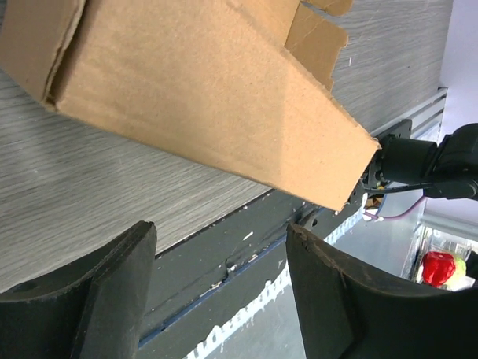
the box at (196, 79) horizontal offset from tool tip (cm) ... 0.6 left
